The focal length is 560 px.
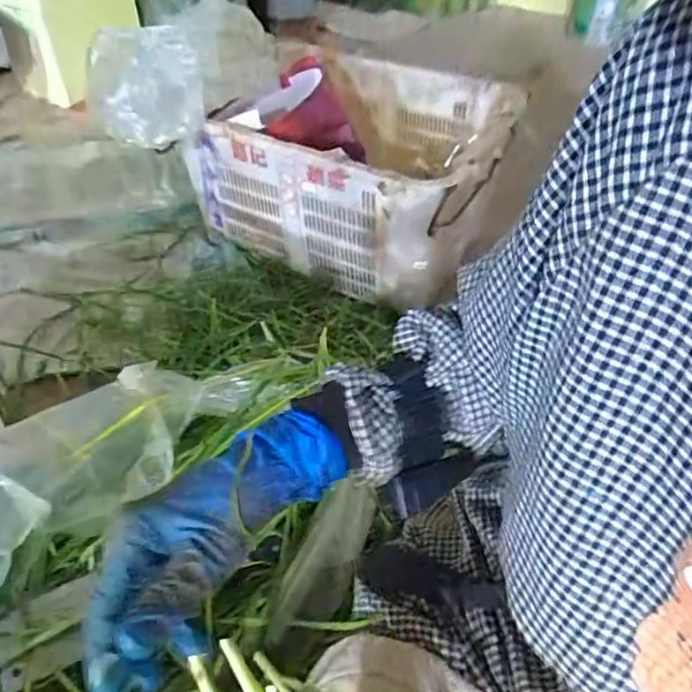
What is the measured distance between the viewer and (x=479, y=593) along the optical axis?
1.202ft

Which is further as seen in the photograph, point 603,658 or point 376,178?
point 376,178

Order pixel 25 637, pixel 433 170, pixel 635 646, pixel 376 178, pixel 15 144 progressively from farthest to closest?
pixel 15 144 → pixel 433 170 → pixel 376 178 → pixel 25 637 → pixel 635 646

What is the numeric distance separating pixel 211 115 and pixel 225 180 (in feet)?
0.544

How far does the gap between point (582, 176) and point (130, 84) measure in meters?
1.035

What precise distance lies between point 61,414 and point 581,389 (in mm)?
604

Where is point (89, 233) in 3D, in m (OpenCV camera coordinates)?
(-0.628, -0.276, 1.368)

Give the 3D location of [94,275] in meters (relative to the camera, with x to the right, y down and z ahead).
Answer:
(-0.573, -0.160, 1.274)

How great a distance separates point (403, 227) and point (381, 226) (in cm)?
5.3

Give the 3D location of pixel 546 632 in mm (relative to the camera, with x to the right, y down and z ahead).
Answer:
(99, 142, 276)

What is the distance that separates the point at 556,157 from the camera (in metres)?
0.251

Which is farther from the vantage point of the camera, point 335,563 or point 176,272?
point 176,272

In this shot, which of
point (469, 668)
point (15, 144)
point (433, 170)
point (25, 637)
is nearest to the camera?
point (469, 668)

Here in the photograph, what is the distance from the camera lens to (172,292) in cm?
124.7

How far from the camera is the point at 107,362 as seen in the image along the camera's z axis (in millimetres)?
1081

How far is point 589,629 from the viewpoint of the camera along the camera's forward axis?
26.0cm

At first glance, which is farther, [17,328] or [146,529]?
[17,328]

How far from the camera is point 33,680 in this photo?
0.473 meters

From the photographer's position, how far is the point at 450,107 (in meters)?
1.328

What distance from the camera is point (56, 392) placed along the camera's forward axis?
3.379 feet

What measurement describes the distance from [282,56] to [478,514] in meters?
1.168

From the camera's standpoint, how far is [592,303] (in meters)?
0.224

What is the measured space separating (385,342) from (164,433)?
0.520 metres
